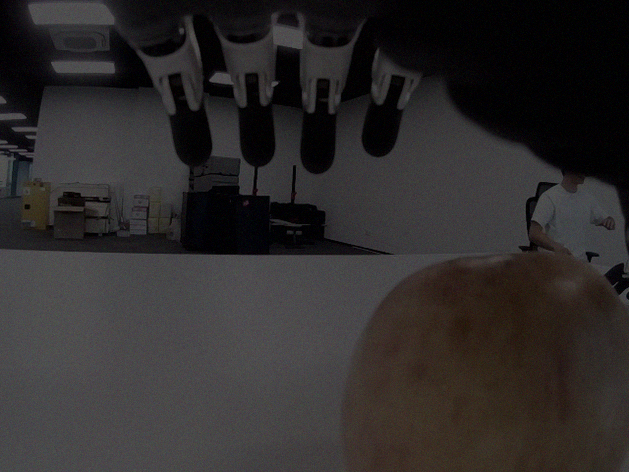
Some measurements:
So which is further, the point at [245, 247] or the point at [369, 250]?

The point at [369, 250] is farther.

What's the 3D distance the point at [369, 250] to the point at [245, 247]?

approx 1.08 m

